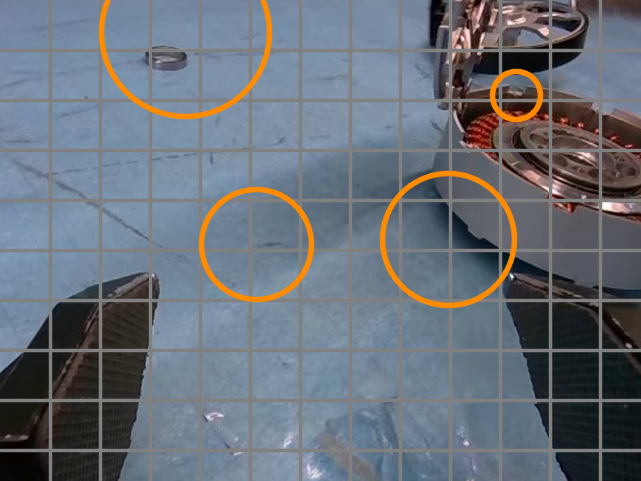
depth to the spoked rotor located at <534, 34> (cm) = 31.4
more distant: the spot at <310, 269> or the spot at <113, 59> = spot at <113, 59>
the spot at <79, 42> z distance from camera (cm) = 25.4
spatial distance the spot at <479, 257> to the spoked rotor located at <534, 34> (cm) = 20.0
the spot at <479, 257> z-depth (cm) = 18.0
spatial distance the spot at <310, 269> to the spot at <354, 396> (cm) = 4.5
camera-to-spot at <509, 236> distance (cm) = 16.6
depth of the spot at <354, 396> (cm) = 13.0
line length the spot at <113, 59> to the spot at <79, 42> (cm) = 2.5
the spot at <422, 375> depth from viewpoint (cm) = 13.8
